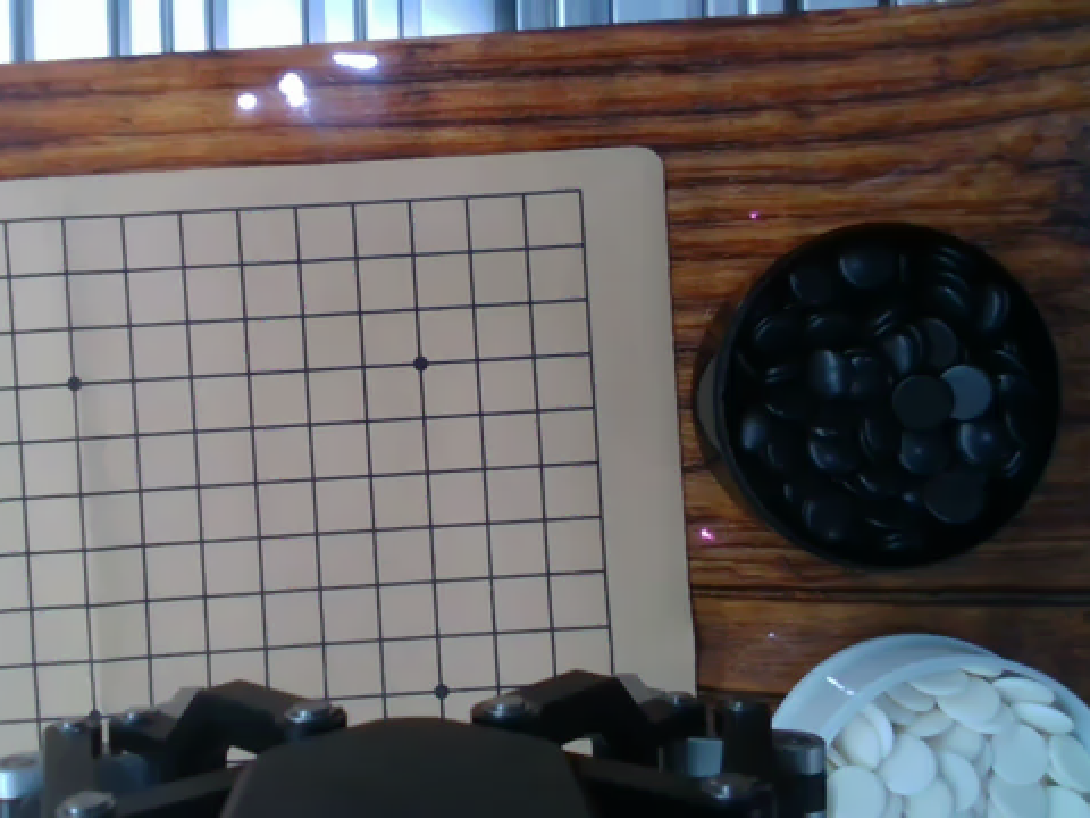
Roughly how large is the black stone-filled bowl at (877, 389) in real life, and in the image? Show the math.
True size ≈ 12.9 cm
Edge pixels: (756, 512), (1016, 282)
Size in the image = √((1016 − 756)² + (512 − 282)²) = 347 px
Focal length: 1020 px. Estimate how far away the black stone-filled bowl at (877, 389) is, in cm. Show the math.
Depth = focal length × true size / size in the image = 1020 × 12.9 / 347 = 37.9 cm
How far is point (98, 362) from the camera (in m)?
0.420
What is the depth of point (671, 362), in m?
0.425
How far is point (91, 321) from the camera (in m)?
0.420
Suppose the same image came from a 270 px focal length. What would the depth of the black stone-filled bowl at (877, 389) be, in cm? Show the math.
Depth = focal length × true size / size in the image = 270 × 12.9 / 347 = 10.0 cm
